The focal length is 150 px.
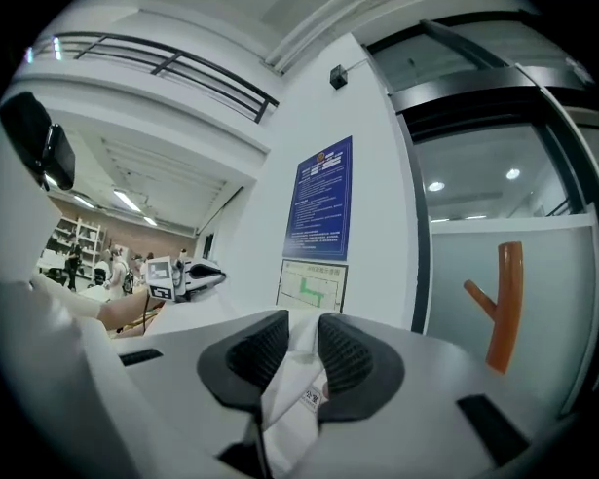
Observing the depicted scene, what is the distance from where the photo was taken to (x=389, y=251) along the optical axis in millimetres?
315

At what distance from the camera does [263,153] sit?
1.242 meters

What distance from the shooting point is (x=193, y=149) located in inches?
33.45

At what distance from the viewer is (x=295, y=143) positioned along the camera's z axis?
0.810 meters

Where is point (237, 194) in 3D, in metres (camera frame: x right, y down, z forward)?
(-0.788, -0.571, 1.739)

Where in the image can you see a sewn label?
(313, 394)

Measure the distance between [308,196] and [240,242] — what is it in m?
0.777

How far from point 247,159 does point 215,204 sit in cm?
169.5

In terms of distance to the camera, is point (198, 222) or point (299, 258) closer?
point (299, 258)

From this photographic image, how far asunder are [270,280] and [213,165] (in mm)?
1048

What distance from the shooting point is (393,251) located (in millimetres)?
307

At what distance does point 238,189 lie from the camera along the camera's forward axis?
1.580 m

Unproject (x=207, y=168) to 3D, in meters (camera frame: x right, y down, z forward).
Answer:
(-0.790, -0.607, 1.080)

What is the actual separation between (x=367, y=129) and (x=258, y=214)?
774mm

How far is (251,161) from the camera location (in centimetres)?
116.8

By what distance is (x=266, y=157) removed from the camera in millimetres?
1209

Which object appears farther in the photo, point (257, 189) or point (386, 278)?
point (257, 189)

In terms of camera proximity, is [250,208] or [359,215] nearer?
[359,215]
